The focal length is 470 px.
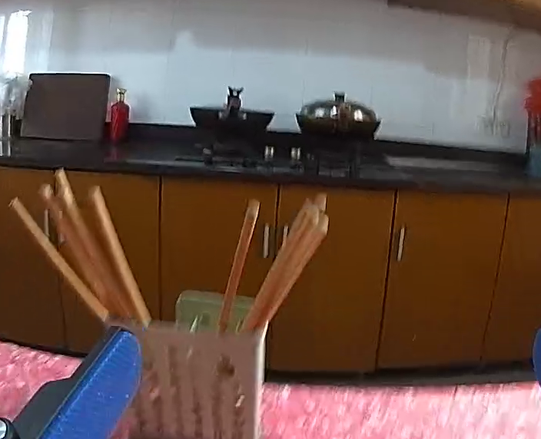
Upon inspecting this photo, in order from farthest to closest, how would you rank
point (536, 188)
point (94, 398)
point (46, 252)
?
1. point (536, 188)
2. point (46, 252)
3. point (94, 398)

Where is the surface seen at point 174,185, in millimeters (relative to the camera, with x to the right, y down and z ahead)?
(-304, -104, 1471)

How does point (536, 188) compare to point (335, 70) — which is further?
point (335, 70)

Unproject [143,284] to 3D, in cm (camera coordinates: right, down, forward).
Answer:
(-42.8, 21.7, 154.3)

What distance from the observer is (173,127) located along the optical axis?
77.74 inches

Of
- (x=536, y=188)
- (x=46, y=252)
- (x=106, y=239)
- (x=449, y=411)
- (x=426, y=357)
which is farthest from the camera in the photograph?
(x=426, y=357)

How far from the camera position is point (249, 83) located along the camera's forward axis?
76.73 inches

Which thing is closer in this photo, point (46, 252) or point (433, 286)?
point (46, 252)

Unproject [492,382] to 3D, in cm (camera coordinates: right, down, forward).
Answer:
(80.7, 62.7, 156.3)

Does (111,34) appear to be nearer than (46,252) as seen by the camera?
No

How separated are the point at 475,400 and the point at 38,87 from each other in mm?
2058

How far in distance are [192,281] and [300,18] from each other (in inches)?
46.20

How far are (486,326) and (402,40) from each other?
1251 mm

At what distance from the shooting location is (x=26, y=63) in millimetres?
1933

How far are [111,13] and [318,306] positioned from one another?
1520 mm

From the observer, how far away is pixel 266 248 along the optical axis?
1515 mm

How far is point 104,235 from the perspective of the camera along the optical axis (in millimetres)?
329

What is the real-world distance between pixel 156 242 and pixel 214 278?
22.2cm

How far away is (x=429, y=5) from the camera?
179.0cm

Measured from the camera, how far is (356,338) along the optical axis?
5.208ft

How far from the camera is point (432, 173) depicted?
1.634 m

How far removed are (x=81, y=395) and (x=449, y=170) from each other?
1.788 m

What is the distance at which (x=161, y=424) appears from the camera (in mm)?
397
